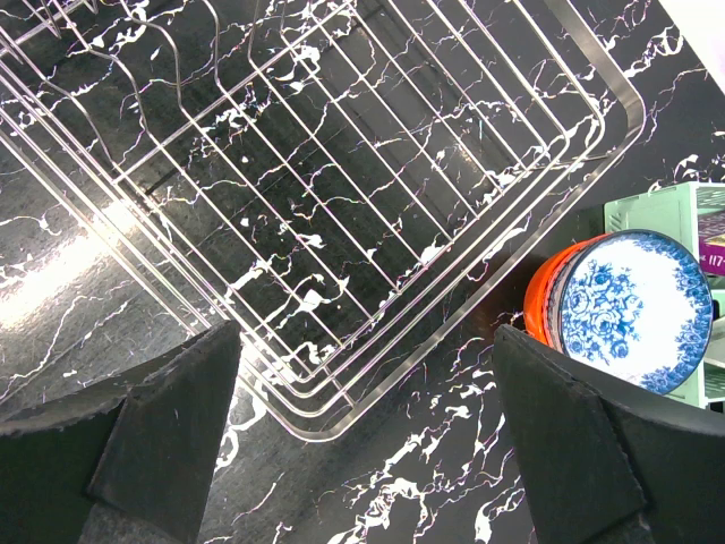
<question>The blue-and-white bowl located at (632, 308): nearer than 5 inches to the end effector's fingertips?</question>
<answer>No.</answer>
